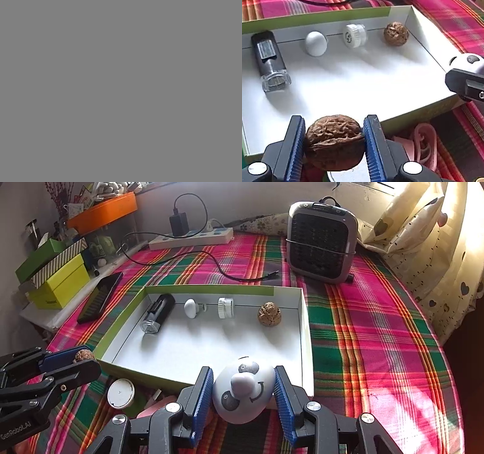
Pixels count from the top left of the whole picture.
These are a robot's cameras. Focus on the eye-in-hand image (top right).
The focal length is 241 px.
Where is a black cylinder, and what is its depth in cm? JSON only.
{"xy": [270, 61], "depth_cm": 21.5}
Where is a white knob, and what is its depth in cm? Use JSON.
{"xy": [316, 43], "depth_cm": 24.7}
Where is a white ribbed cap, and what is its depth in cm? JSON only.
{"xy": [355, 35], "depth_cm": 26.0}
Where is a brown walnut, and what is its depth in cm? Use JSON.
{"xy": [333, 141], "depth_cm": 10.5}
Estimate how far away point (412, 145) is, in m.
0.176
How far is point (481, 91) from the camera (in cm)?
14.3
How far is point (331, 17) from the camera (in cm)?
27.2
